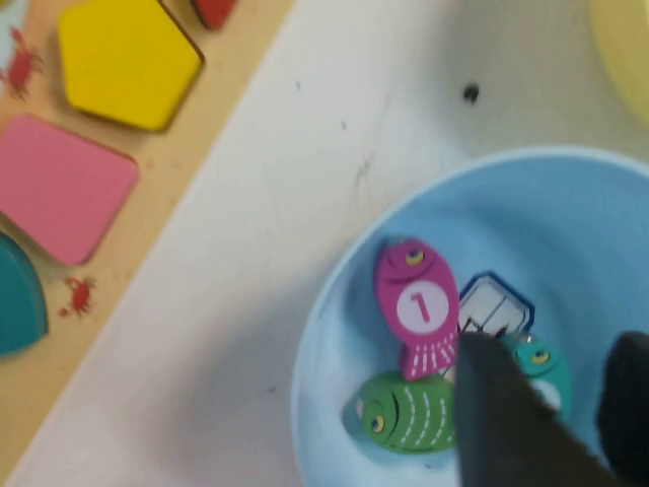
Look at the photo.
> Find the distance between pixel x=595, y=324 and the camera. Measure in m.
Estimated at 0.187 m.
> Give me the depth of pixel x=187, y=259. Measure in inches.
Maybe 7.4 in.
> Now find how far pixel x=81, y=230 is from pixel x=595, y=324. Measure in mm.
Around 152 mm.
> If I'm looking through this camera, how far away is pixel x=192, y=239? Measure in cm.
I'd estimate 18.6 cm.
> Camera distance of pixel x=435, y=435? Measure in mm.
Pixel x=435, y=435 sits about 182 mm away.
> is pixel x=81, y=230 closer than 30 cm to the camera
Yes.
